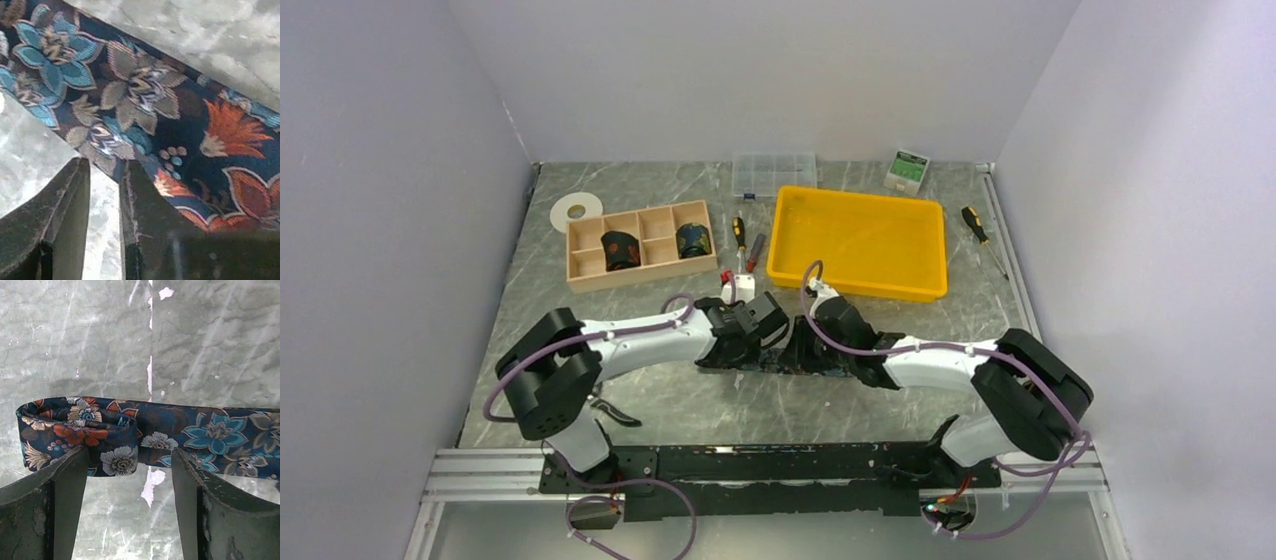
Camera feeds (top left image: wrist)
Input: is the spot at pixel (x=27, y=267) more distant from the lens than the spot at pixel (x=263, y=71)
a. No
b. Yes
Output: a
Input: Estimate the real-world distance between the spot at pixel (x=141, y=26) and the spot at pixel (x=147, y=120).
a. 8cm
b. 2cm
c. 3cm
d. 5cm
Output: c
Input: Compared with the spot at pixel (x=267, y=96), is the spot at pixel (x=26, y=48) farther from the camera?
a. Yes
b. No
Output: a
Input: Guess how far the spot at pixel (x=147, y=120) is from the lens.
a. 10cm
b. 15cm
Output: b
Input: What's the spatial distance between the spot at pixel (x=267, y=96) and the spot at pixel (x=26, y=48)?
a. 17cm
b. 69cm
c. 9cm
d. 35cm
Output: c
Input: Tell me how far it is between the spot at pixel (x=263, y=71) and the spot at pixel (x=210, y=159).
a. 2cm
b. 1cm
c. 3cm
Output: c
Input: Estimate depth: the spot at pixel (x=210, y=159).
a. 7cm
b. 15cm
Output: b
Input: Depth to the spot at pixel (x=141, y=26), please.
a. 33cm
b. 17cm
c. 66cm
d. 132cm
Output: b
